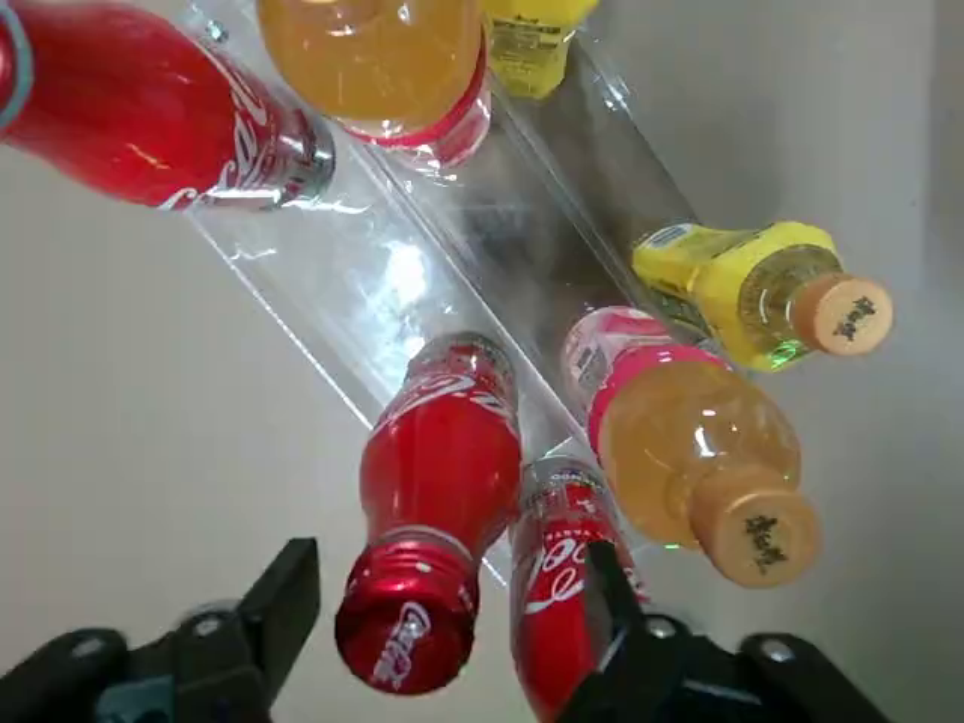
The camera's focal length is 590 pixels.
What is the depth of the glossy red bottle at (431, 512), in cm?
16.4
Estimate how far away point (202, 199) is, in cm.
17.3
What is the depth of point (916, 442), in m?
0.452
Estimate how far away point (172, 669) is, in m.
0.091
